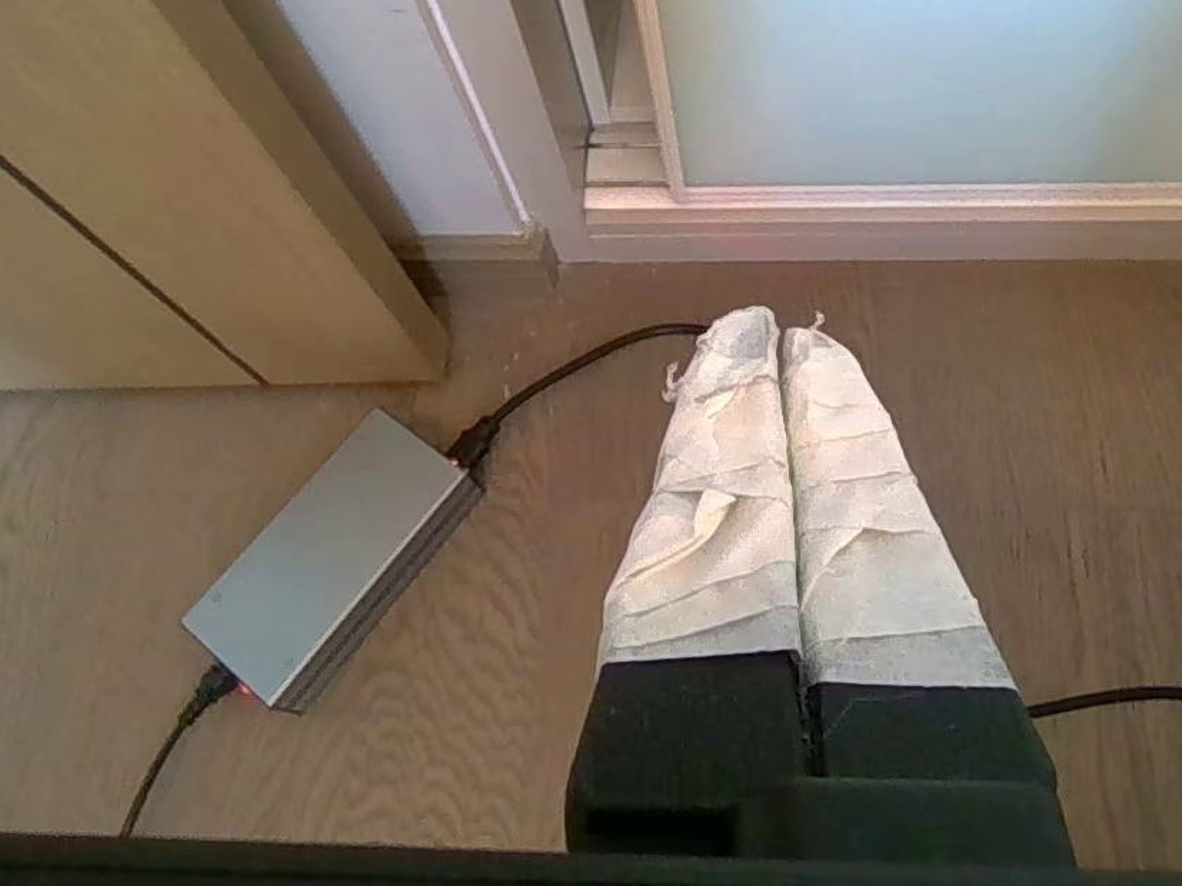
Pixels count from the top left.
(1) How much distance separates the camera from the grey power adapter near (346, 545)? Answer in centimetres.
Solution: That's 68.2 cm.
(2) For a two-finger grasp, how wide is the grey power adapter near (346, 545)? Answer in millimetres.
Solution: Roughly 108 mm.
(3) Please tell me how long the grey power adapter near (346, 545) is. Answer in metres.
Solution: Maybe 0.205 m.
